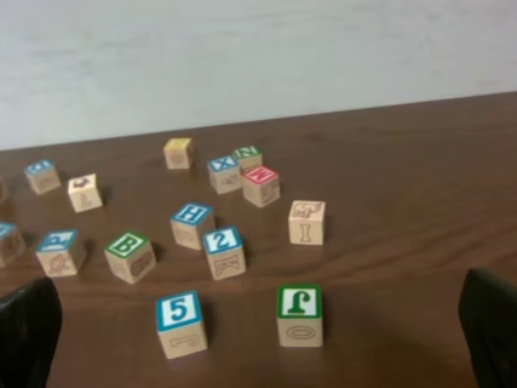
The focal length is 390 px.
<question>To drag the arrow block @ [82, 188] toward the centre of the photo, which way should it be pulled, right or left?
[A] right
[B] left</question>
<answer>A</answer>
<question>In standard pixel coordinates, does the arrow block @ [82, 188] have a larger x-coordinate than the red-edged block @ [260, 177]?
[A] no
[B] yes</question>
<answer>A</answer>
